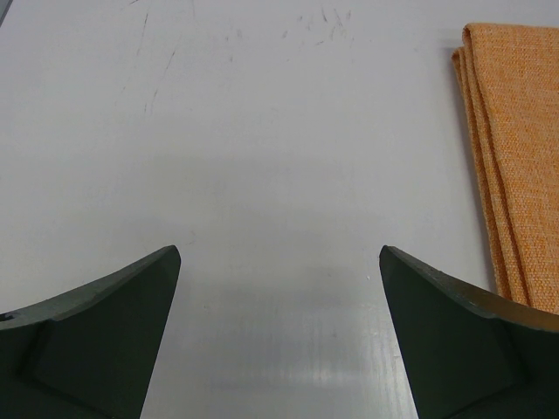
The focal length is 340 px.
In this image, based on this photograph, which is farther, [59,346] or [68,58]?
[68,58]

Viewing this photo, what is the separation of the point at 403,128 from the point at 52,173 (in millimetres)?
237

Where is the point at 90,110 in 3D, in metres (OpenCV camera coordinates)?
(-0.137, -0.075, 0.243)

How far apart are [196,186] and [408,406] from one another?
6.73 inches

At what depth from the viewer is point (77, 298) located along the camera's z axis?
8.9 cm

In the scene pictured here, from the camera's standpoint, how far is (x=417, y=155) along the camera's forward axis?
225mm

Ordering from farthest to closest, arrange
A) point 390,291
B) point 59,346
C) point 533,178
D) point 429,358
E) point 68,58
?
point 68,58
point 533,178
point 390,291
point 429,358
point 59,346

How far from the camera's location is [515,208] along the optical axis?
192 mm

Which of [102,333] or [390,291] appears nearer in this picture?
[102,333]

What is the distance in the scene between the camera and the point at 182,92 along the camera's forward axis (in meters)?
0.248

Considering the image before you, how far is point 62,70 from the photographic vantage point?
259 mm

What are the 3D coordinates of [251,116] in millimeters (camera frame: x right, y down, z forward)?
(-21, -69, 239)

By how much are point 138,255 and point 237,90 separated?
0.440 ft

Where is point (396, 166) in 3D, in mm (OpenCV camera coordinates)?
(75, -32, 222)

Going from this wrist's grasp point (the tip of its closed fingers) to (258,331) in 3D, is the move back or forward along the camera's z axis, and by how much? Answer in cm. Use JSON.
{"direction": "forward", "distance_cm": 3.5}

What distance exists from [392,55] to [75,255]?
260 mm

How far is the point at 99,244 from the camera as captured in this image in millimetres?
204

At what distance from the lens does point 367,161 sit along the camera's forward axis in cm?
22.4

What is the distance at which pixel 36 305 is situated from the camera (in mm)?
85

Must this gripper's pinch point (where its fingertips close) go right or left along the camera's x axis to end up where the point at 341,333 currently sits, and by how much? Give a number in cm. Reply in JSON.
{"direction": "right", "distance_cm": 3.4}

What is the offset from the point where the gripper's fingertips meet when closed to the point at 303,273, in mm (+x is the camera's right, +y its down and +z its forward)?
(14, 16, 47)

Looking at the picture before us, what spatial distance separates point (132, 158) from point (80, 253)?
69mm

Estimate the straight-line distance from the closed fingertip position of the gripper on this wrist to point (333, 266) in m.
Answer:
0.059

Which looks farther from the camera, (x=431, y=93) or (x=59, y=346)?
(x=431, y=93)

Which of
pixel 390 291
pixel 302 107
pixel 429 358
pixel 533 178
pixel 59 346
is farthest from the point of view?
pixel 302 107

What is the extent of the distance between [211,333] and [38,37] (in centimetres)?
27.5

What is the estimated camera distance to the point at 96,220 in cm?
21.0
